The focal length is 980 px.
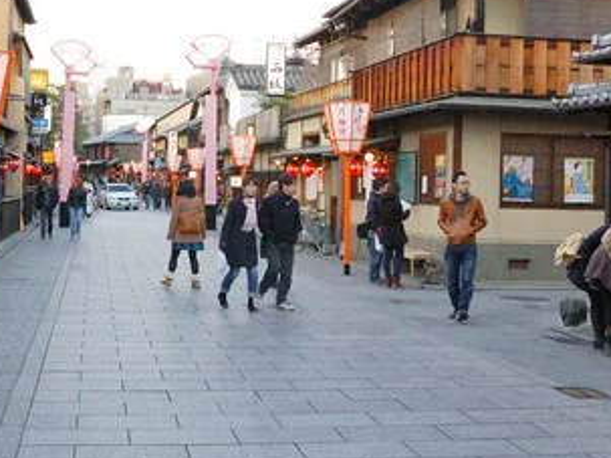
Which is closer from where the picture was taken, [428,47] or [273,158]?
[428,47]

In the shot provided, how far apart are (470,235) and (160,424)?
7.52m

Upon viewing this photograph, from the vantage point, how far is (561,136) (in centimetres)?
2225

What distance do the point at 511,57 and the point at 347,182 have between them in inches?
171

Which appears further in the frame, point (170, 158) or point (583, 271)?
point (170, 158)

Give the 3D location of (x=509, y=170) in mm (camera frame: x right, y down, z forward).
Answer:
(4361, -1306, 21886)

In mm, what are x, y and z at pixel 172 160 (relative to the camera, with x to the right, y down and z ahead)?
(-10119, -5206, 73382)

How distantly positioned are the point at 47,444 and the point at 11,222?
28.1 metres

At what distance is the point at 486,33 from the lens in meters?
21.3

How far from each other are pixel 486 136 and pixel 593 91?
26.5ft

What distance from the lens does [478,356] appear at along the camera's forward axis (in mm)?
11902

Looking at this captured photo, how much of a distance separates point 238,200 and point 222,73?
147 ft

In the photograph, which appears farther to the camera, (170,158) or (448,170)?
(170,158)

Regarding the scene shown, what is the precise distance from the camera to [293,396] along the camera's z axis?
924 cm

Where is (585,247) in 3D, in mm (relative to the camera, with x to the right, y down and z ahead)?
(3368, 192, 12482)

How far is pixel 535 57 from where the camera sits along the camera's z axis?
21.3 metres

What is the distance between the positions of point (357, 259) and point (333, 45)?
30.2 ft

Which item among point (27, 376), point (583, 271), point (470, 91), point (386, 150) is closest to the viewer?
point (27, 376)

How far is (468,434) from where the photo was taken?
26.6ft

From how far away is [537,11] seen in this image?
21788 mm

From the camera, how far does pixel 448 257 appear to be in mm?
15126

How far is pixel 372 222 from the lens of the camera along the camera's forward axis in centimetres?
1957

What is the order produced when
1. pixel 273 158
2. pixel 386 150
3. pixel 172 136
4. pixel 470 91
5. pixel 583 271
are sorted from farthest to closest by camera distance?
pixel 172 136 > pixel 273 158 > pixel 386 150 > pixel 470 91 > pixel 583 271
